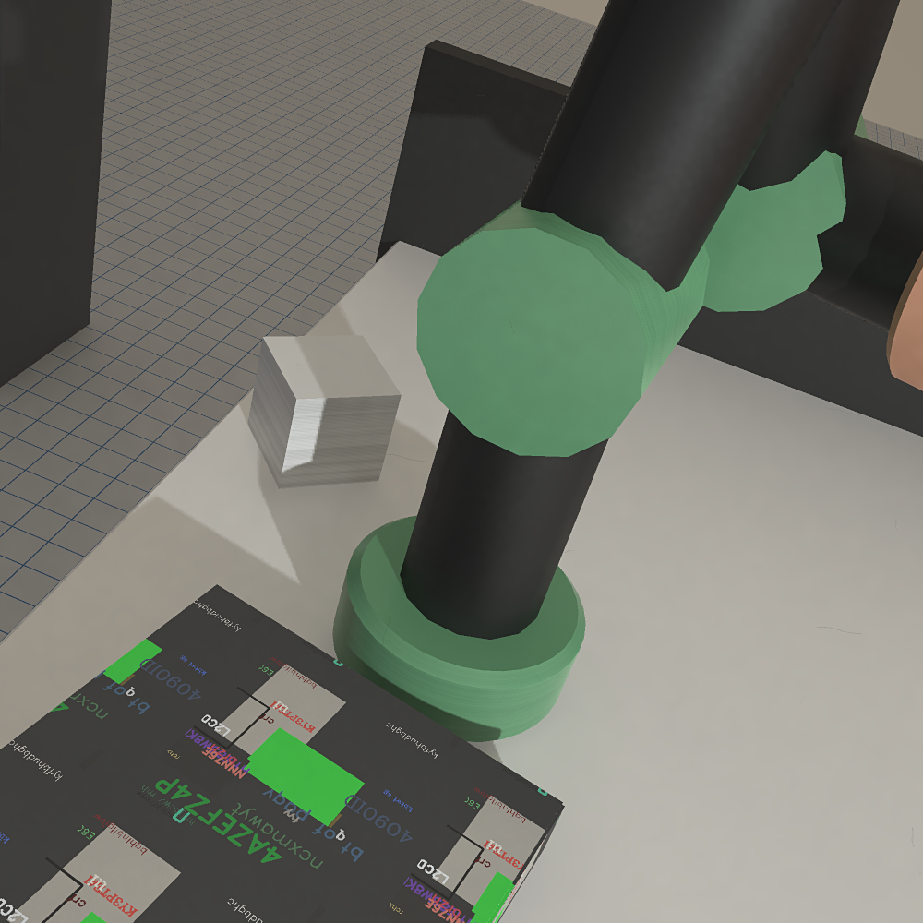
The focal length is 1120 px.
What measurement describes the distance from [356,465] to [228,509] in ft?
0.20

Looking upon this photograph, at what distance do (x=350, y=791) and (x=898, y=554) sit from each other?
335 millimetres

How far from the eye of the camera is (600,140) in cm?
28.2

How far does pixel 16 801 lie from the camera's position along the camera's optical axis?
0.30 meters

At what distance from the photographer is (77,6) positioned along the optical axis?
145.2cm

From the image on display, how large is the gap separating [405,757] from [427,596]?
2.19 inches

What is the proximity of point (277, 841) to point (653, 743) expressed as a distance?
0.510 ft

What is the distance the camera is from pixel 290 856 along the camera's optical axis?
307mm

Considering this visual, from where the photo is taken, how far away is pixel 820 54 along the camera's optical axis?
0.973ft

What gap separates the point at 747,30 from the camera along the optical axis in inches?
10.16

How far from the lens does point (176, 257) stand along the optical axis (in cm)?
206.7

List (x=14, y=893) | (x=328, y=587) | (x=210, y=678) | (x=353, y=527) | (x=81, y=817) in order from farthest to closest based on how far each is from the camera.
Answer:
(x=353, y=527), (x=328, y=587), (x=210, y=678), (x=81, y=817), (x=14, y=893)

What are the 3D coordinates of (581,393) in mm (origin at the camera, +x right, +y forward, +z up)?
(32, 303, 18)

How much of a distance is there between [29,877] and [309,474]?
0.22m

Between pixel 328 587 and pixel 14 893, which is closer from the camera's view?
pixel 14 893

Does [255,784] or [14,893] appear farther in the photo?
[255,784]

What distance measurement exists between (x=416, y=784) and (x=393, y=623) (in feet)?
0.19

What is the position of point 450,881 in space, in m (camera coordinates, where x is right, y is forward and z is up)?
(-0.003, 0.313, -0.117)

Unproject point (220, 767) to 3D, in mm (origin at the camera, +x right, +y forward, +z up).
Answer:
(-70, 324, -88)

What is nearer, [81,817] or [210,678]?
[81,817]

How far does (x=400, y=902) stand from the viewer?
30.4 cm

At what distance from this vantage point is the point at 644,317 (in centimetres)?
29.1

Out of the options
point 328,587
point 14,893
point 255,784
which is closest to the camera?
point 14,893
